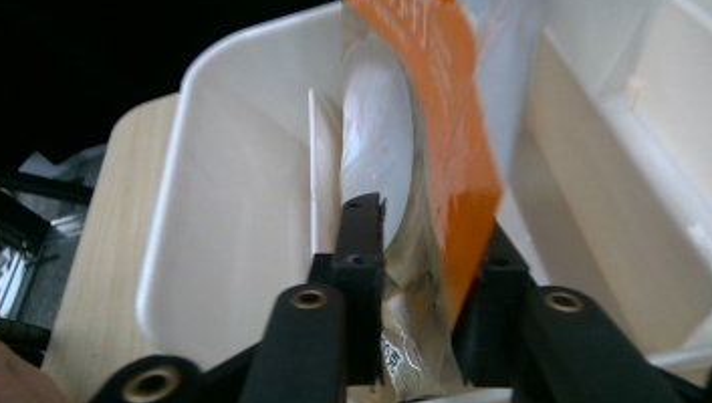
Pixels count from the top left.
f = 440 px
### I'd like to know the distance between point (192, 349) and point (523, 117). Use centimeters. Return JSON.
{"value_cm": 18.6}

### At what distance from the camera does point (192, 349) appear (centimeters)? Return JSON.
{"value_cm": 12.4}

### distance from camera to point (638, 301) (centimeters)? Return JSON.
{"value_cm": 15.1}

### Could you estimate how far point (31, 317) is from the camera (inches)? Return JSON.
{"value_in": 42.7}

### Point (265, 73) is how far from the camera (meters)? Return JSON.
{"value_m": 0.190}

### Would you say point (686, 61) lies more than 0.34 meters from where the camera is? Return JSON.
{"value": false}

